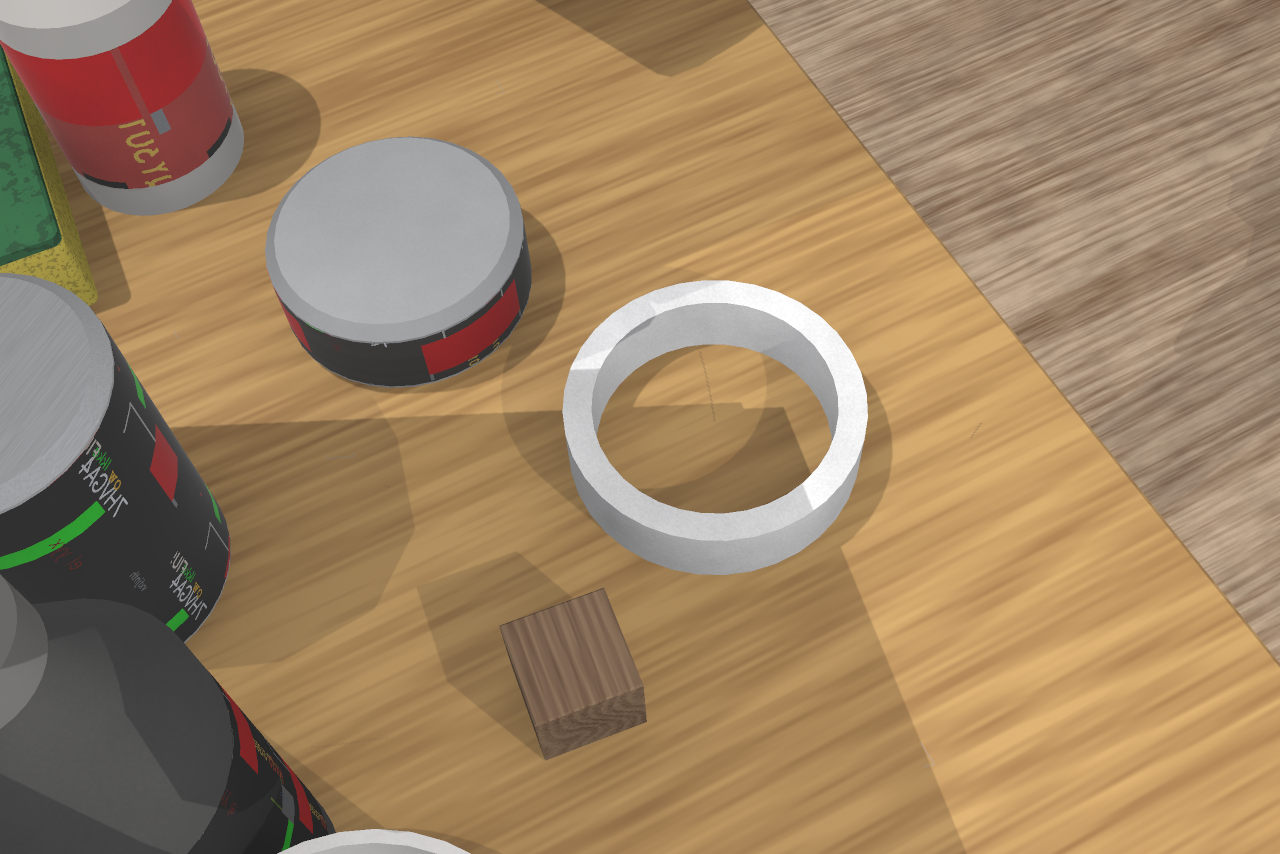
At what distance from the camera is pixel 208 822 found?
28.7 centimetres

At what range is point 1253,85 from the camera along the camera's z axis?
1.653m

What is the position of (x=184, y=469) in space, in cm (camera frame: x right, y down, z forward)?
(-12.9, 1.2, 39.6)

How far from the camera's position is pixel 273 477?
1.479 feet

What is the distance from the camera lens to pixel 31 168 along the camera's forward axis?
0.469 m

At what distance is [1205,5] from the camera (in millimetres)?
1722

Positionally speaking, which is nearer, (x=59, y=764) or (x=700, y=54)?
(x=59, y=764)

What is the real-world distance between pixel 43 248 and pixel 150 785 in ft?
0.818

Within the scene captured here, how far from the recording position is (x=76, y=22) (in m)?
0.430

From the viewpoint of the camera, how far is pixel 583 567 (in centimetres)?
43.1

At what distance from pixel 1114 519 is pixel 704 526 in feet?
0.426

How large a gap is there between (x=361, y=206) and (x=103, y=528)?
15.1cm

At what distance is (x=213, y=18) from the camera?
558 millimetres

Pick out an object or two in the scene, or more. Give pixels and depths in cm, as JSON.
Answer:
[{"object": "can", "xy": [400, 261], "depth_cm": 44.9}]

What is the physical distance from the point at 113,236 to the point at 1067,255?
123.2cm

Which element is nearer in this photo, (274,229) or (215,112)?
(274,229)

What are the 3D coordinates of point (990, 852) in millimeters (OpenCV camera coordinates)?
(96, 117, 383)

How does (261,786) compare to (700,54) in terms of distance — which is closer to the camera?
(261,786)
